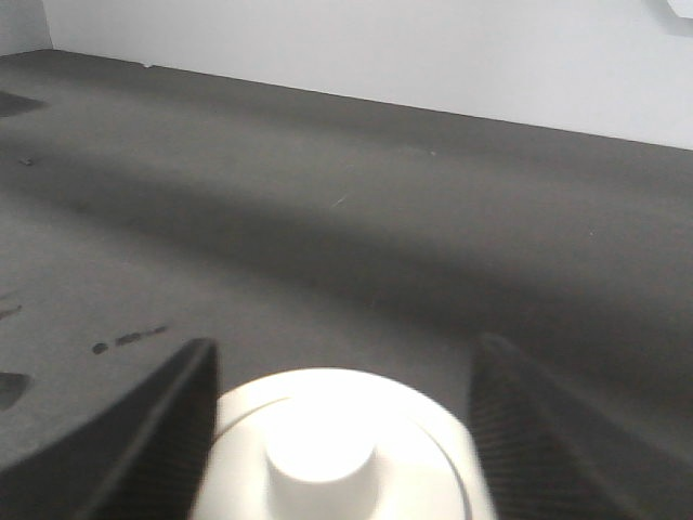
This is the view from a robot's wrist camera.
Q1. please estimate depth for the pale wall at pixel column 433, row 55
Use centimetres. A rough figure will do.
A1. 67cm

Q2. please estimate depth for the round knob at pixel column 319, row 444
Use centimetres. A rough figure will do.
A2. 11cm

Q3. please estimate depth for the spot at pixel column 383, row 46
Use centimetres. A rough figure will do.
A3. 69cm

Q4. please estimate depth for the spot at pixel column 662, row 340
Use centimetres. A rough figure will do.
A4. 30cm

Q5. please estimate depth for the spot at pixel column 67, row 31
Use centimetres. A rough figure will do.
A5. 95cm

